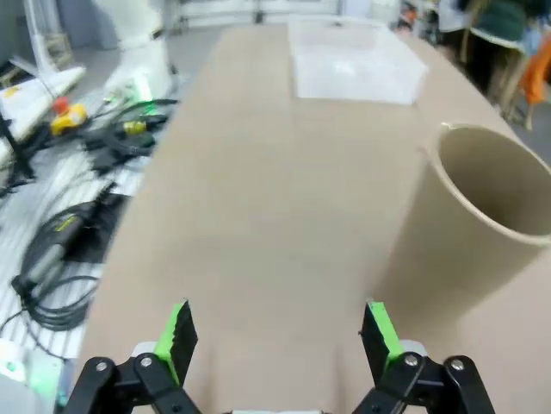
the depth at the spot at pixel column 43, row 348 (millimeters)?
337 mm
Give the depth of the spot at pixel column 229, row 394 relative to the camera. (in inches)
8.0 in
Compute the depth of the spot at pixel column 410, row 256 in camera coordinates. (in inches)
6.6 in
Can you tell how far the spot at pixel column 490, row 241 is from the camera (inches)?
4.2 in
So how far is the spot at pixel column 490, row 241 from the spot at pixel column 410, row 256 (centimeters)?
6.2 cm
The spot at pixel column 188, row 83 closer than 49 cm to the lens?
No
